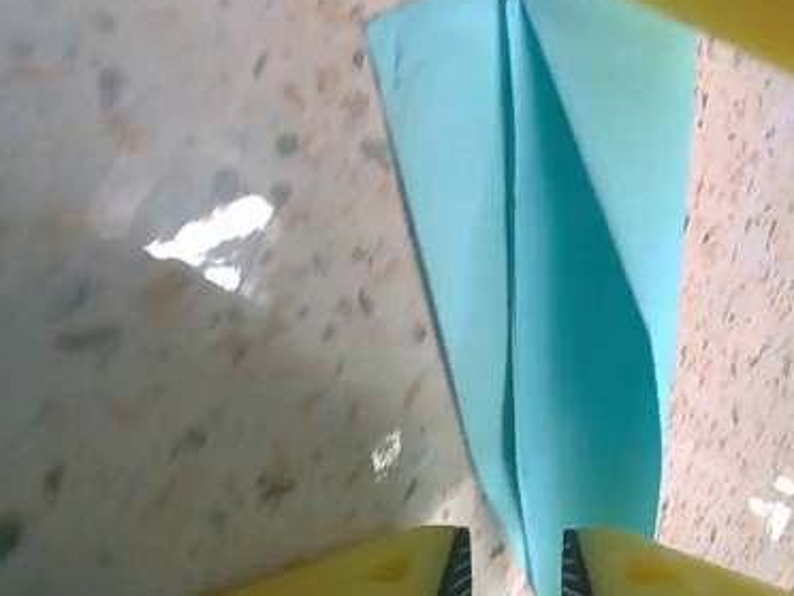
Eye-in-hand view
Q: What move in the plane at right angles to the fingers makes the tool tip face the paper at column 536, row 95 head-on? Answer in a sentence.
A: Slide 0.002 metres right and 0.048 metres up.
